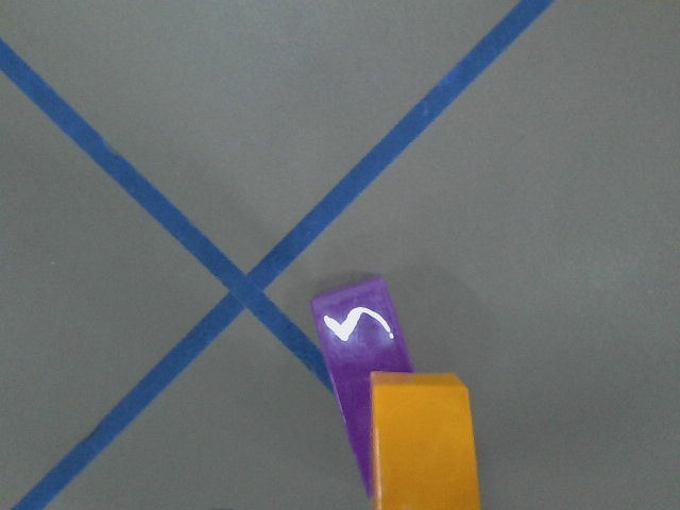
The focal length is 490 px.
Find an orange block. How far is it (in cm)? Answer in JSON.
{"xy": [423, 440], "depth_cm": 14.1}
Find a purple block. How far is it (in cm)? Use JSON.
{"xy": [355, 318], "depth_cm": 19.0}
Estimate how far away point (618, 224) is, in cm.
20.8
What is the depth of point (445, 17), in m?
0.206
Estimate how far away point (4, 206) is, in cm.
21.4
